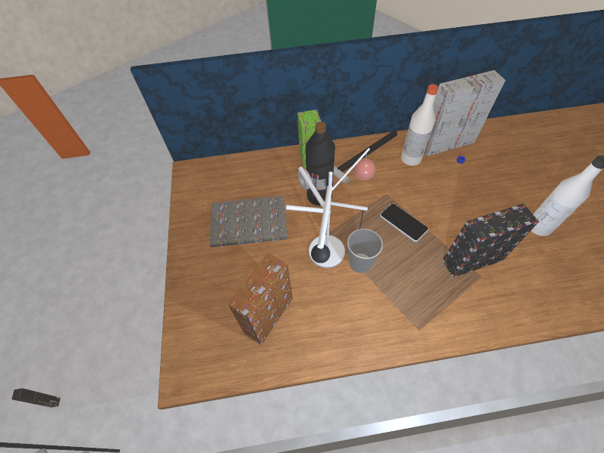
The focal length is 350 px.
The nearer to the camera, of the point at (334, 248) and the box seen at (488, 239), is the box seen at (488, 239).
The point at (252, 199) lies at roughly 1.218 meters from the camera.
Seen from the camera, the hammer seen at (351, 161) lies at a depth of 1.290 meters.
